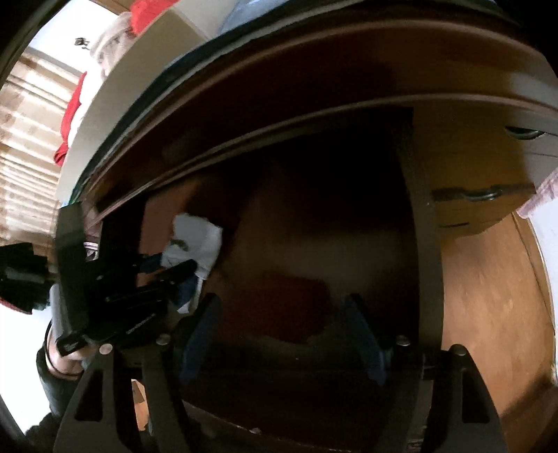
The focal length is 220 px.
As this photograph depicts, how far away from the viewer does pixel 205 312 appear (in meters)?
0.098

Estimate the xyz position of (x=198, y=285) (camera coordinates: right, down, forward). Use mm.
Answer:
(-82, 46, 196)

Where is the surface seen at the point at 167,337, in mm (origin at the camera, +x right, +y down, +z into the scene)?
(-46, 40, 72)

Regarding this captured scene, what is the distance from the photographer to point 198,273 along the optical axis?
0.194 metres

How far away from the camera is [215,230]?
0.623 ft

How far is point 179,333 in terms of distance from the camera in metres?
0.076

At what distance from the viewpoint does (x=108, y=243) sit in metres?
0.278

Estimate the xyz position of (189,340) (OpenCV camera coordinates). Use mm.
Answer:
(-37, 41, 74)

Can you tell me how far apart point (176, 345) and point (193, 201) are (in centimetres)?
18.4

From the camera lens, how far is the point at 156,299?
0.169 m

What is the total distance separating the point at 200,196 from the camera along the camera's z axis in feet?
0.713

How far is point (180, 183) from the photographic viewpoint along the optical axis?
0.241 metres

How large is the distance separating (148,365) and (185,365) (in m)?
0.014

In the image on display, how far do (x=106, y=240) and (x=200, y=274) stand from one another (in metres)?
0.235

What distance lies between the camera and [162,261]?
200 millimetres

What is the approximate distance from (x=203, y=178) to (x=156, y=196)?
10.7 centimetres
